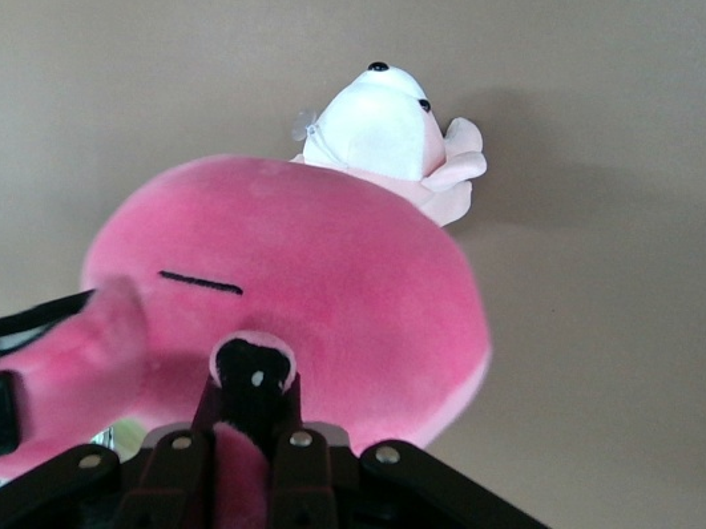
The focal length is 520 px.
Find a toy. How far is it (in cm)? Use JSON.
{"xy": [378, 133], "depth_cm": 35.2}
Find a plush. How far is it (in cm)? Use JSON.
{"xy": [294, 259], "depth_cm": 18.0}
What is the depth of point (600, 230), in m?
0.432
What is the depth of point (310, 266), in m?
0.179
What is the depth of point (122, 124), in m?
0.711
